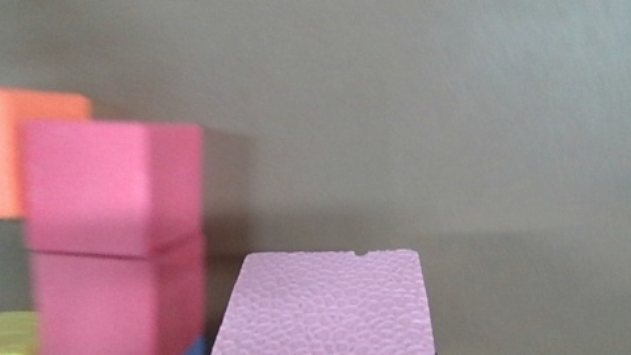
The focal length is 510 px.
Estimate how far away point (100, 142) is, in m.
0.221
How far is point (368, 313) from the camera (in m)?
0.143
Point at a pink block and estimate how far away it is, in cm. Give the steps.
Position in the image: (113, 187)
Endpoints: (25, 188), (201, 188)
Size in the image = 201 - 25 = 176 px
True size ~ 8.3 cm
Distance = focal length * true size / size in the image = 510 * 8.3 / 176 = 24.1 cm
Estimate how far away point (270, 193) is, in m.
0.282
